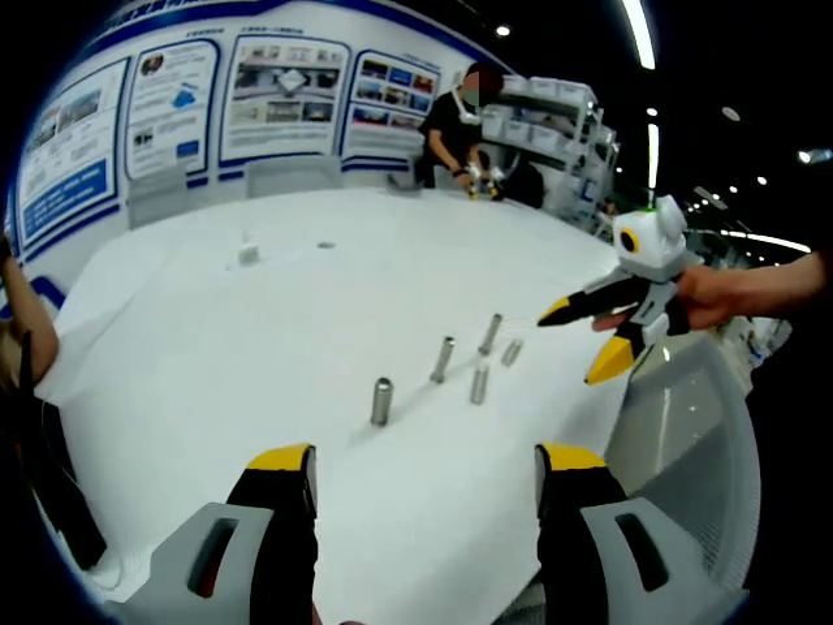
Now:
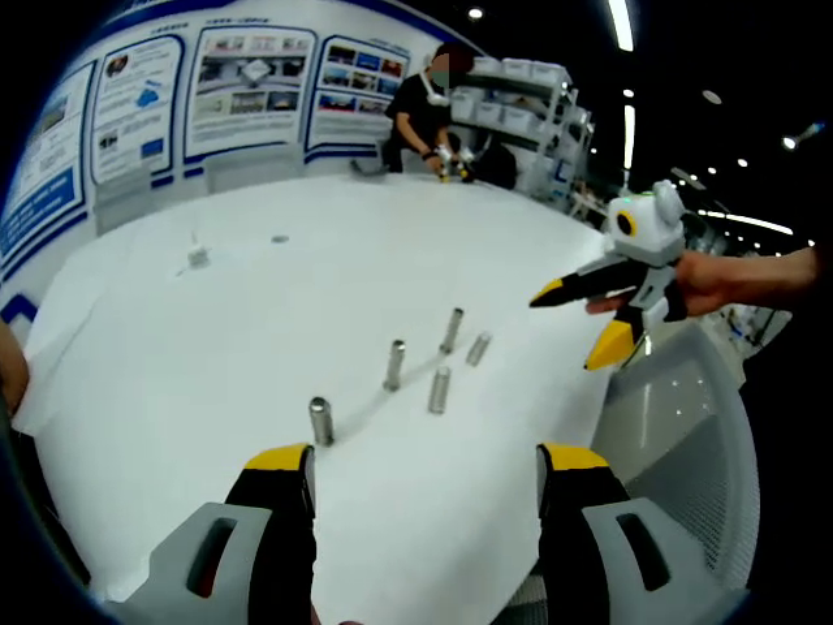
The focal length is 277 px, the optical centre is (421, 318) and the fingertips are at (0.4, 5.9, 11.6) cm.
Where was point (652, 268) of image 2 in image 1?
[654, 284]
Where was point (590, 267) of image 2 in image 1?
[596, 285]
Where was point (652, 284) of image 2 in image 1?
[654, 300]
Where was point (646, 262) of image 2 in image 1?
[648, 278]
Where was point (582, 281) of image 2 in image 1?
[588, 299]
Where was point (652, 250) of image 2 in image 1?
[654, 266]
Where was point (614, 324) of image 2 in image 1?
[615, 341]
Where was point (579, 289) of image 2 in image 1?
[586, 307]
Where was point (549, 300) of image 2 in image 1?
[557, 318]
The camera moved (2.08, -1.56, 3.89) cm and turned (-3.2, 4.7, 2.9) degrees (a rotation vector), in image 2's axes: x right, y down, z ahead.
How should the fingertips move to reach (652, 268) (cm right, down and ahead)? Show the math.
Same point in image 1: (654, 284)
Lens distortion: too large to triangulate
Estimated depth ≈ 19.2 cm
Right of the camera ≈ 22.1 cm
Down from the camera ≈ -4.8 cm
Offset = (right, down, depth) - fingertips = (22.1, -4.8, 19.2) - (0.4, 5.9, 11.6) = (21.7, -10.7, 7.6) cm
Would the fingertips close on that exact spot? no
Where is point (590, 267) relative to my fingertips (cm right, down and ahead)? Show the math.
Same point in image 1: (596, 285)
Lens distortion: too large to triangulate
Estimated depth ≈ 26.2 cm
Right of the camera ≈ 18.8 cm
Down from the camera ≈ -5.7 cm
Offset = (right, down, depth) - fingertips = (18.8, -5.7, 26.2) - (0.4, 5.9, 11.6) = (18.4, -11.6, 14.6) cm
Would the fingertips close on that exact spot? no
